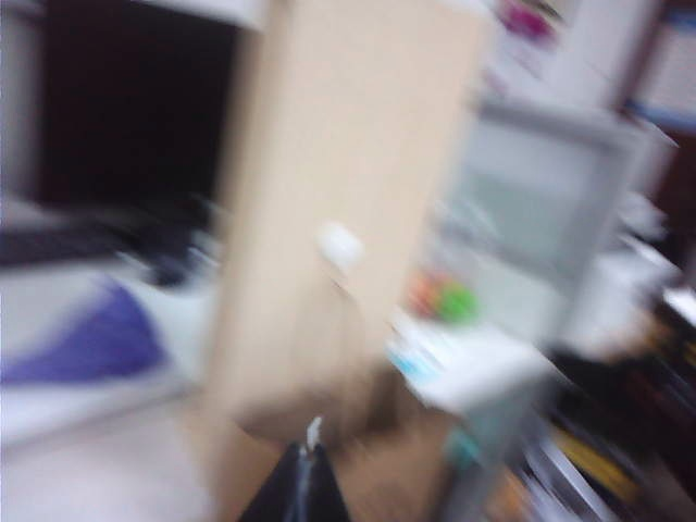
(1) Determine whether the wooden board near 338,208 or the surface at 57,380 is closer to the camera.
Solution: the wooden board near 338,208
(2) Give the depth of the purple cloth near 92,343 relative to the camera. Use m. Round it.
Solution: approx. 0.53 m
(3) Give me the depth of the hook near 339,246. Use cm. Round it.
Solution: approx. 44 cm
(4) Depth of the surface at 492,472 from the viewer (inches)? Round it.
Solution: approx. 42 in
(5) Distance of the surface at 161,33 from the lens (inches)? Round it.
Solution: approx. 28 in
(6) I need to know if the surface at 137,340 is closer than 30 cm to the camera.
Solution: no
